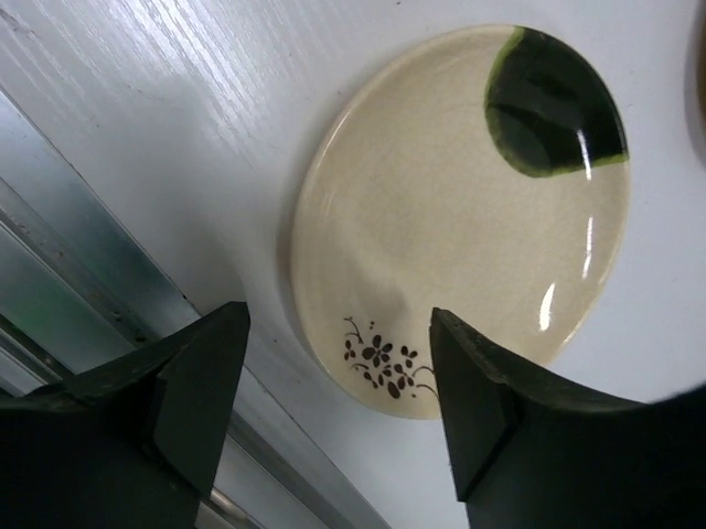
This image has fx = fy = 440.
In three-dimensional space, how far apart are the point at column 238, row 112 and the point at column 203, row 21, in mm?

about 26 mm

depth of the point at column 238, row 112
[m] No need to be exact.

about 0.13 m

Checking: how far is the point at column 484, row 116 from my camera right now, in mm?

about 163 mm

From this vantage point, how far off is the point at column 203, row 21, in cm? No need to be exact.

about 12 cm

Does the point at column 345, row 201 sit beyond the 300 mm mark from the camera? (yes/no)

no

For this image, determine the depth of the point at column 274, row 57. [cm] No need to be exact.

about 13 cm

